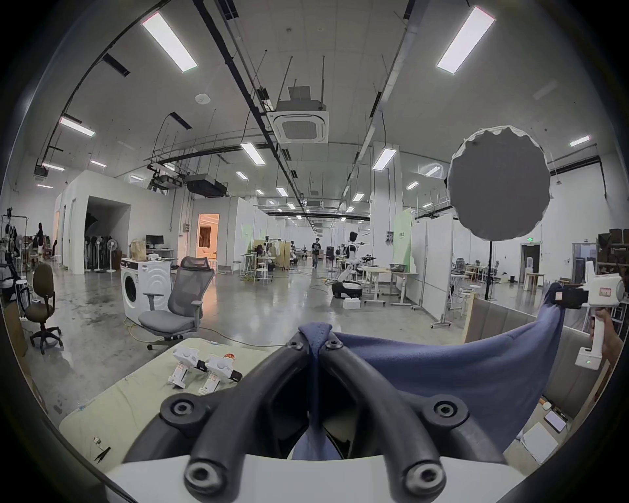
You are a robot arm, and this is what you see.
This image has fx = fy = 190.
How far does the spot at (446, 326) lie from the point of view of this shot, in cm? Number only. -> 233.8
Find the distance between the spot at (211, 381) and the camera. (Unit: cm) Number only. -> 57.1
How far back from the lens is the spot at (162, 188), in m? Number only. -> 5.384
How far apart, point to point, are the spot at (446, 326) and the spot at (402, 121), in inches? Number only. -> 211.1
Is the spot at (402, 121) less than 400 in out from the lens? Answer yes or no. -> Yes.
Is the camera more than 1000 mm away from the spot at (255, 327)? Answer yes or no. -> Yes.
